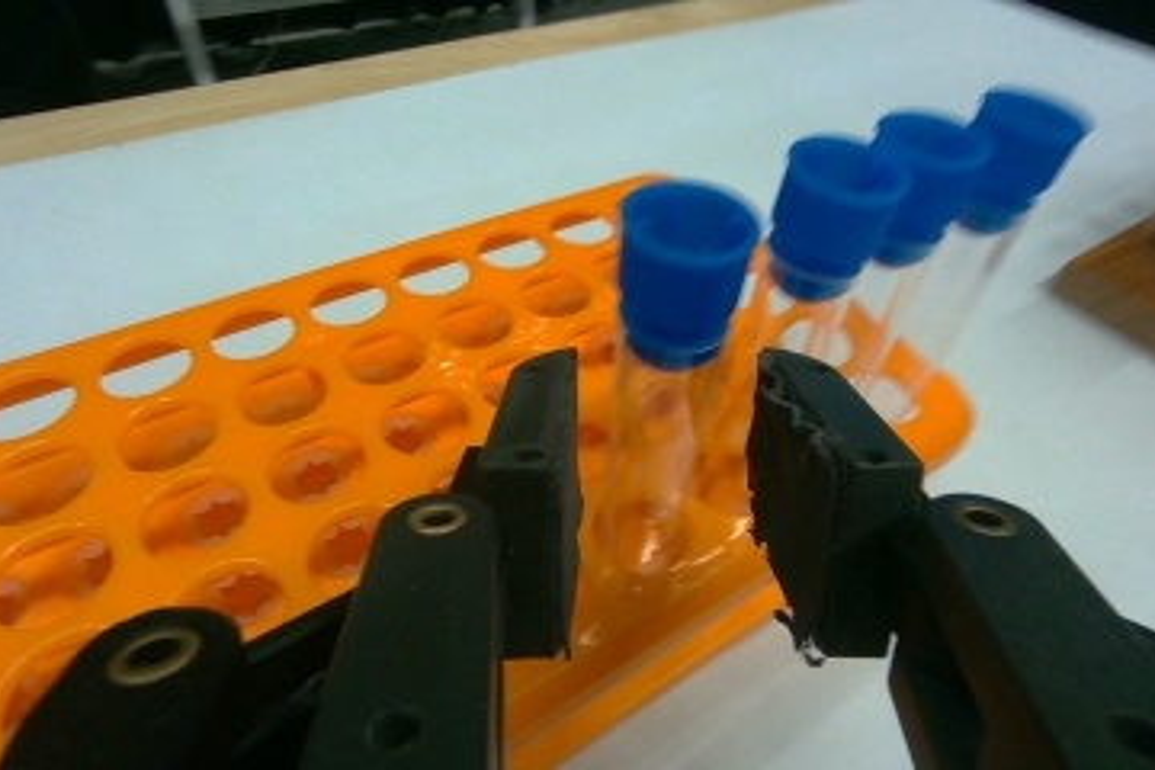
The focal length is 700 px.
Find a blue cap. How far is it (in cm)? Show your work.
Location: (691, 229)
Opposite edges: (619, 271), (741, 278)
Size in pixels = √((741 − 619)² + (278 − 271)²) = 122 px
True size ≈ 1.3 cm
Distance from the camera = focal length × true size / size in pixels = 700 × 1.3 / 122 = 7.5 cm
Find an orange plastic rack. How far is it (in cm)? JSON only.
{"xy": [171, 463], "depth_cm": 14.3}
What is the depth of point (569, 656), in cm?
11.1
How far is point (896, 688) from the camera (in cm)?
7.2
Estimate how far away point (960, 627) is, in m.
0.059
